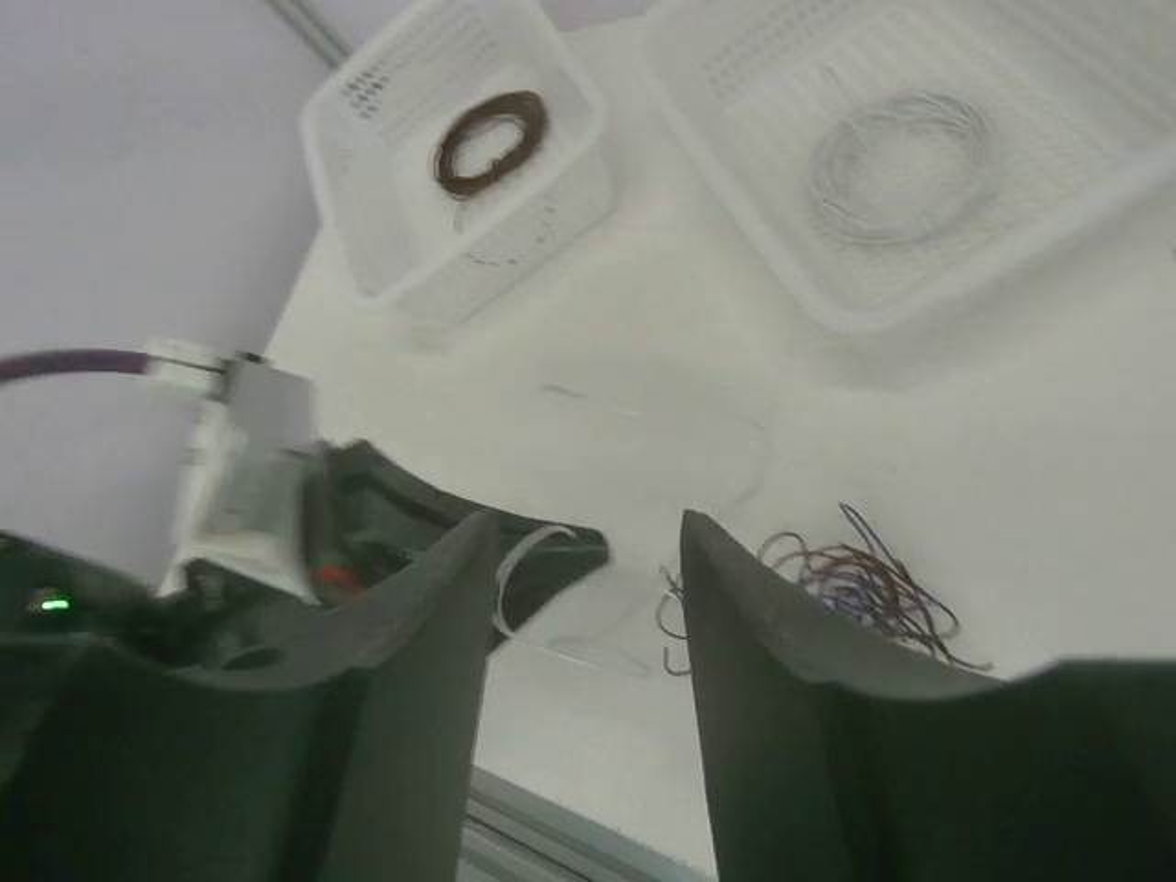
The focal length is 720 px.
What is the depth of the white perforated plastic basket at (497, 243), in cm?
64.2
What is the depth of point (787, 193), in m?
0.561
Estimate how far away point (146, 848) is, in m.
0.040
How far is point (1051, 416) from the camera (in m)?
0.424
